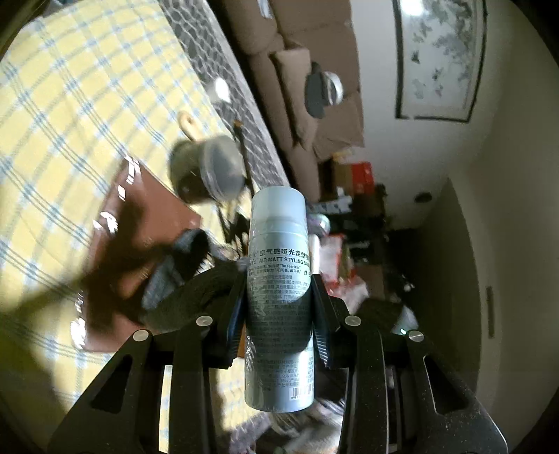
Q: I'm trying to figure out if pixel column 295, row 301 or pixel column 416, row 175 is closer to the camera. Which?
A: Pixel column 295, row 301
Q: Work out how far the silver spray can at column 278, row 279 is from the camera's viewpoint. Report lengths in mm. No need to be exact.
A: 100 mm
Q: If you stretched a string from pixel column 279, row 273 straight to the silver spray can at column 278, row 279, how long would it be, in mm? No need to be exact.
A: 3 mm
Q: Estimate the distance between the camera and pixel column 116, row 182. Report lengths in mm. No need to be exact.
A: 142 mm
